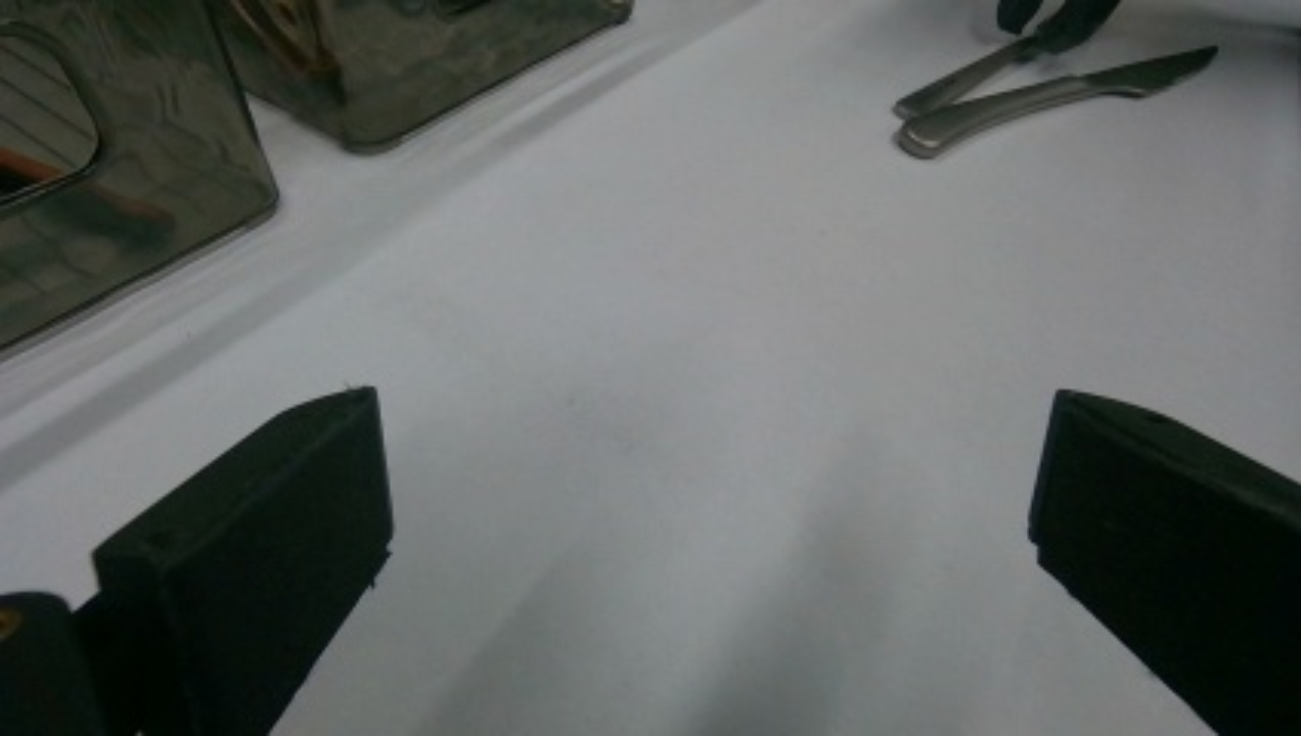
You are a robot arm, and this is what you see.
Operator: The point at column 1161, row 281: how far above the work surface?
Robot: 0.0 cm
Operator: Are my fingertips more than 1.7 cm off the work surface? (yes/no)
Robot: yes
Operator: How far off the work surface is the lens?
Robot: 12.6 cm
